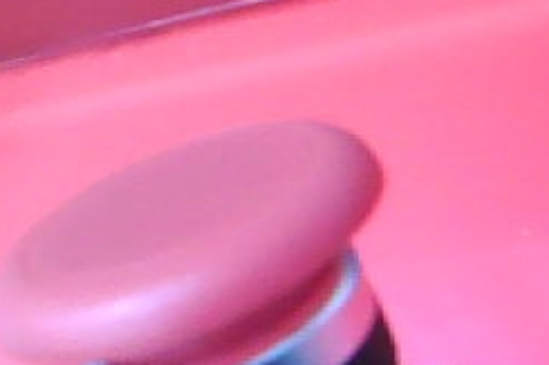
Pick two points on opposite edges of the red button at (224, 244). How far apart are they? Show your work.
Real size ≈ 3.8 cm
Edges: (3, 340), (380, 178)
Size in pixels = √((380 − 3)² + (340 − 178)²) = 410 px
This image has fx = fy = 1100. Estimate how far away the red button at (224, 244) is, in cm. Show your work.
Depth = focal length × real size ÷ size in pixels = 1100 × 3.8 ÷ 410 = 10.2 cm
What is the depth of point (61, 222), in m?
0.112
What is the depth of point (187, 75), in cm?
24.2
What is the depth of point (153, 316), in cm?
9.2
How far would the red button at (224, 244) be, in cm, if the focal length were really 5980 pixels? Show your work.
Depth = focal length × real size ÷ size in pixels = 5980 × 3.8 ÷ 410 = 55.4 cm
